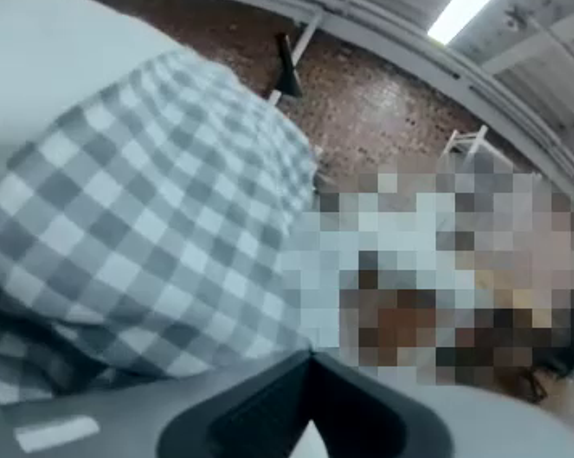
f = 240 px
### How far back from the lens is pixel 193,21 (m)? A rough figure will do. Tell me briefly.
Roughly 2.7 m from the viewpoint.

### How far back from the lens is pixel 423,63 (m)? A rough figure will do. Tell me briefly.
Roughly 2.3 m from the viewpoint.

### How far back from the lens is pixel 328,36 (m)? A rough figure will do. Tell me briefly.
Roughly 2.5 m from the viewpoint.

